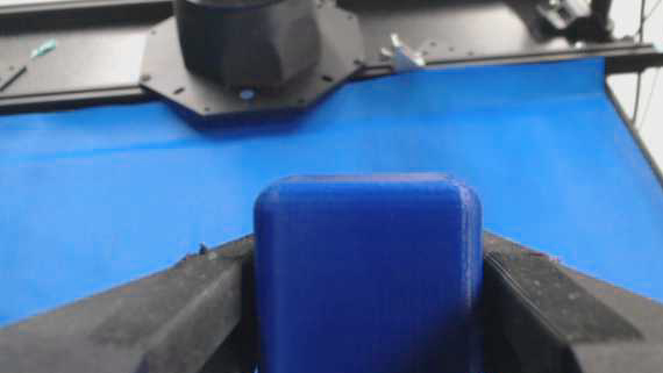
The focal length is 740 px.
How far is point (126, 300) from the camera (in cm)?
11.1
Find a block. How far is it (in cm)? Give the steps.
Pixel: (366, 288)
Edges: (254, 292), (480, 290)
Apparent span = √((480 - 254)² + (292 - 290)²) = 226 px
True span ≈ 4.2 cm
Depth = focal length × true span / apparent span = 740 × 4.2 / 226 = 13.8 cm
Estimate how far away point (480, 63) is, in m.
0.67
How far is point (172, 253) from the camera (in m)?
0.54
